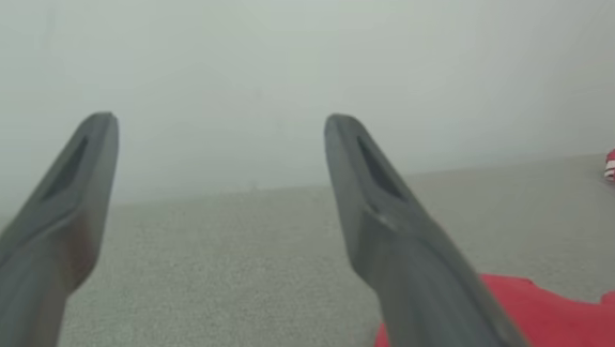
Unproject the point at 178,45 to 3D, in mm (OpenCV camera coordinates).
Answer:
(-141, -142, 545)

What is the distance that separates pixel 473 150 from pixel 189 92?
0.42 m

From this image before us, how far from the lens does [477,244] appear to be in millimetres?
436

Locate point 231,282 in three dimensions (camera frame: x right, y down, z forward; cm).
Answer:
(-5.2, 7.3, 35.4)

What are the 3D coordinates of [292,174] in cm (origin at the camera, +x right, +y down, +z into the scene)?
(-2.0, -0.1, 67.9)

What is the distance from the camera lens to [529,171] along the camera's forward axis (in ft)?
1.92

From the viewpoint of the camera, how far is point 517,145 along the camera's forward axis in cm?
81.3

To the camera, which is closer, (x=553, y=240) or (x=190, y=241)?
(x=190, y=241)

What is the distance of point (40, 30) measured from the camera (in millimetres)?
477

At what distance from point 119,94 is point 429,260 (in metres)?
0.52

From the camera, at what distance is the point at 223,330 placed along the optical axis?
12.36 inches

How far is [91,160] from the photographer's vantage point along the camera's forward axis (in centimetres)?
8.4

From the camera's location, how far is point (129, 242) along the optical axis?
377 millimetres

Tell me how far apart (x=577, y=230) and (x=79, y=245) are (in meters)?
0.48

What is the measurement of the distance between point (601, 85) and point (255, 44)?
544mm

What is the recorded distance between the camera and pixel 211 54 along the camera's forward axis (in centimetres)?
56.5

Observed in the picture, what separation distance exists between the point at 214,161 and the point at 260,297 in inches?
12.11

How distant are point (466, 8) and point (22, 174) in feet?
1.89

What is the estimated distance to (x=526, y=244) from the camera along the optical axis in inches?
17.62
